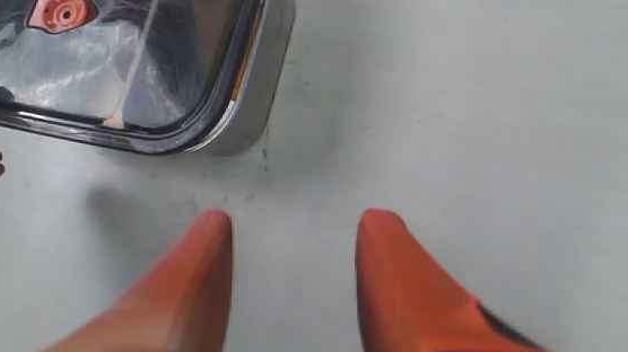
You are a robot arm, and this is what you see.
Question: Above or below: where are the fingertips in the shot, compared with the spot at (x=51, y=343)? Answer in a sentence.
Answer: In the shot, the fingertips are above the spot at (x=51, y=343).

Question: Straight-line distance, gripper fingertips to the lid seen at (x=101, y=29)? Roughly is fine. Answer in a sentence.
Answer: The Euclidean distance from the gripper fingertips to the lid seen at (x=101, y=29) is 242 mm.

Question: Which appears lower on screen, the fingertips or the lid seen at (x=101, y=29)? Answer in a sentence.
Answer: The fingertips are lower in the photo.

